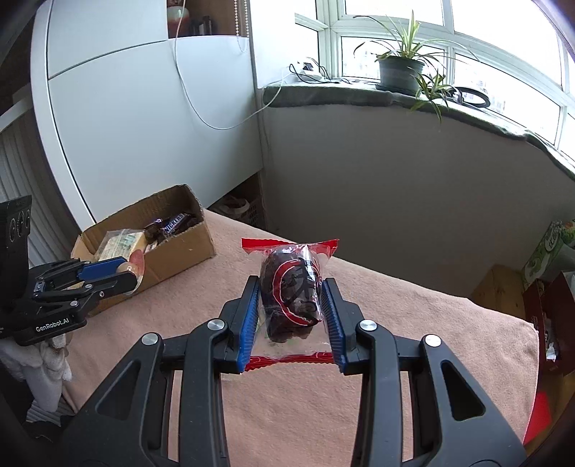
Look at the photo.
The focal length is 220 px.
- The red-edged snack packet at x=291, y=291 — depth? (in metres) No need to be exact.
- 0.10 metres
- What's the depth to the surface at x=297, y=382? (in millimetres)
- 182 millimetres
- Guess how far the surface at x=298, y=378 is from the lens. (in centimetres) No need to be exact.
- 19 centimetres
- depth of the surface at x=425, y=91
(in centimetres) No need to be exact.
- 35 centimetres
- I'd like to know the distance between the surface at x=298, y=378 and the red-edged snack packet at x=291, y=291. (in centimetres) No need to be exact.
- 15 centimetres
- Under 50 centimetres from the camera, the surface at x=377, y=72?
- no
